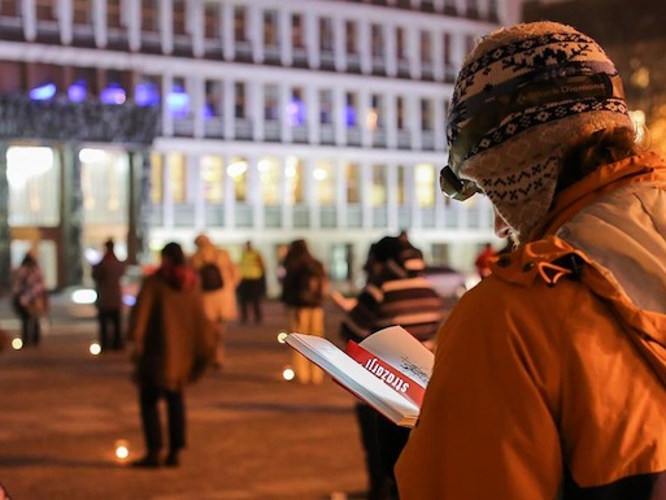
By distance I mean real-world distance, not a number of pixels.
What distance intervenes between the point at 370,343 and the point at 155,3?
51976 mm

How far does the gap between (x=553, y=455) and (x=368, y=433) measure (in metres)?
6.69

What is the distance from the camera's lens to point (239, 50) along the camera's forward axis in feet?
179

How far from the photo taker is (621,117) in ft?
5.77

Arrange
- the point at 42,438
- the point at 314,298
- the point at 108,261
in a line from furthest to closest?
the point at 108,261 > the point at 314,298 > the point at 42,438

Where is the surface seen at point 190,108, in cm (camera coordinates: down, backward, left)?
(-654, -5289, 660)

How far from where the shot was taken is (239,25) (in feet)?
180

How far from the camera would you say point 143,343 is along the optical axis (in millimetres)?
9738

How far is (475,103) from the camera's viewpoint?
1.74 m

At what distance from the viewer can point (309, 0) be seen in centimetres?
5647

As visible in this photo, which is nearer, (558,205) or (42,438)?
(558,205)

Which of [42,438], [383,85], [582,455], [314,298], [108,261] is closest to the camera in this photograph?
[582,455]

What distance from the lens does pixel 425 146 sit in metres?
61.0

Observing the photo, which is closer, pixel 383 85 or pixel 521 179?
pixel 521 179

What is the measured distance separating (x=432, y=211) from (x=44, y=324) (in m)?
34.1

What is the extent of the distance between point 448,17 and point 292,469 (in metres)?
55.6

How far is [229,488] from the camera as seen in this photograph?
854cm

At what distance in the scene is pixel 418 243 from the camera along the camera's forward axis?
200 ft

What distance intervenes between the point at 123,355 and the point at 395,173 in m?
40.9

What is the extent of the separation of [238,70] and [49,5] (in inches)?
373

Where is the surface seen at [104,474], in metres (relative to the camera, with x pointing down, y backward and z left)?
(1.82, -9.26, 1.85)

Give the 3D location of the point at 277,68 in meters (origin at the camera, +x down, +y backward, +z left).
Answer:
(-8.80, -55.40, 2.70)

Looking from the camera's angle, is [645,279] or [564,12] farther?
[564,12]
